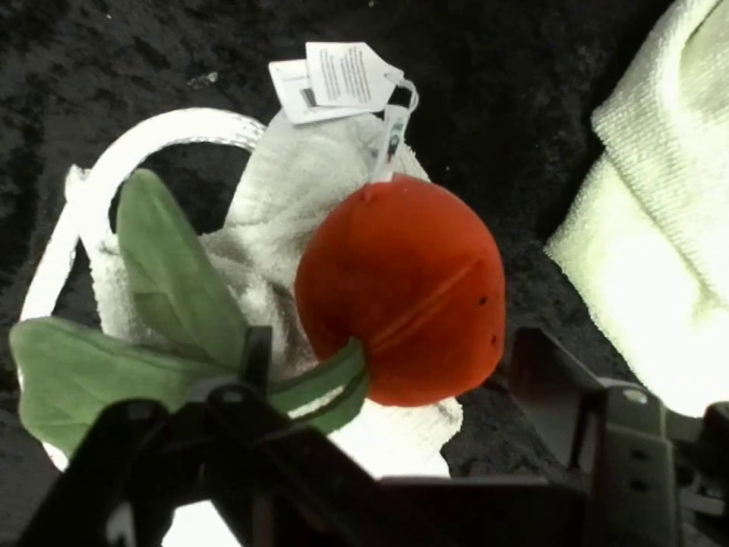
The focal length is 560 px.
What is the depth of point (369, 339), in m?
0.187
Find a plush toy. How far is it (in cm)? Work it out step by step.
Location: (410, 303)
Endpoints: (321, 225), (496, 364)
Span in the image = sqrt((496 - 321)^2 + (364 - 225)^2) = 223 px
Physical span: about 7.9 cm
Distance = focal length * physical span / span in the image = 560 * 7.9 / 223 = 19.8 cm
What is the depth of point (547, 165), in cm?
24.8
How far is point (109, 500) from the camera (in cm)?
8.8
